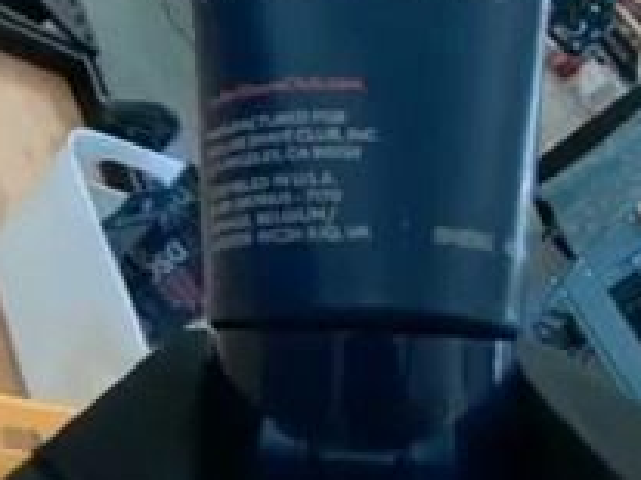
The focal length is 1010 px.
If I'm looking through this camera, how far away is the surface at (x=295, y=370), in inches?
It's roughly 3.5 in from the lens.
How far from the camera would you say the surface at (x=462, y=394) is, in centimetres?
Estimated at 9.1 cm.
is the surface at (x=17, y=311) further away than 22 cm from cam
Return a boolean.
True
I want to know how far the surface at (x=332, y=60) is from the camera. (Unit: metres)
That's 0.088 m.
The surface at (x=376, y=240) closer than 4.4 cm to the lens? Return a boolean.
False
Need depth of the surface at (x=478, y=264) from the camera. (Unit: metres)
Estimated at 0.090 m.
